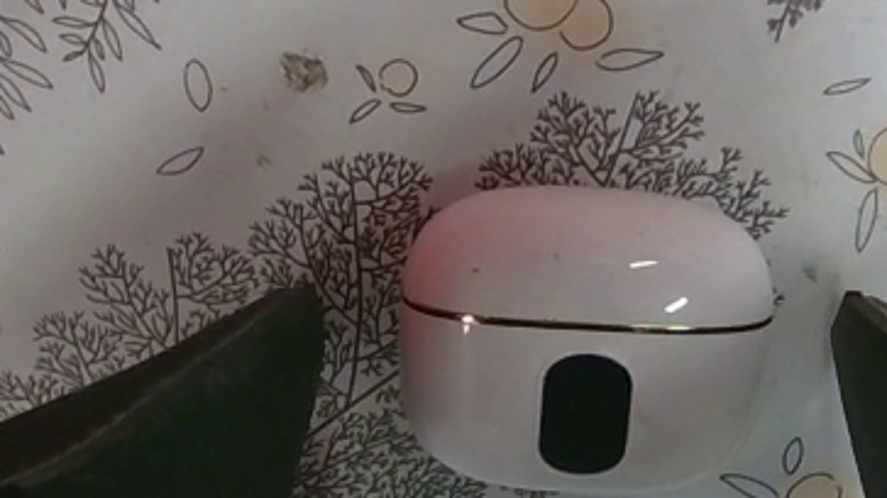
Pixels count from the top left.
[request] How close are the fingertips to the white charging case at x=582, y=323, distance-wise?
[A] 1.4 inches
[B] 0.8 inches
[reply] B
